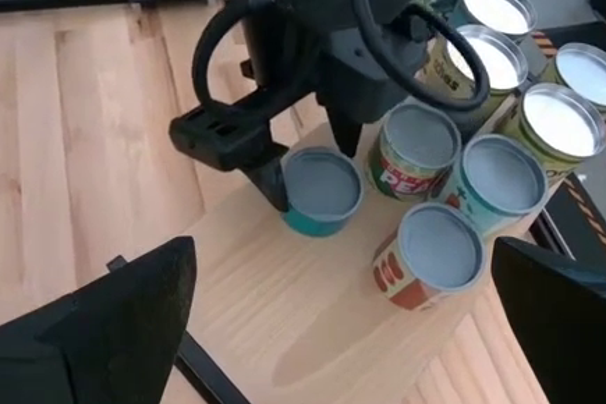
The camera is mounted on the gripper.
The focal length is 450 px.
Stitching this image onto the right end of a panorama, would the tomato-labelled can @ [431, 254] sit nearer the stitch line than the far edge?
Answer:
no
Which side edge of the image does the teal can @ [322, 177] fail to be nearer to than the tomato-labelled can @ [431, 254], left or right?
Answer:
right
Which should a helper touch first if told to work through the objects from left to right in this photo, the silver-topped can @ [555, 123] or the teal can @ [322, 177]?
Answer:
the teal can
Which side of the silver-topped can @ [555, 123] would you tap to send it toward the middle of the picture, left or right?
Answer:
right
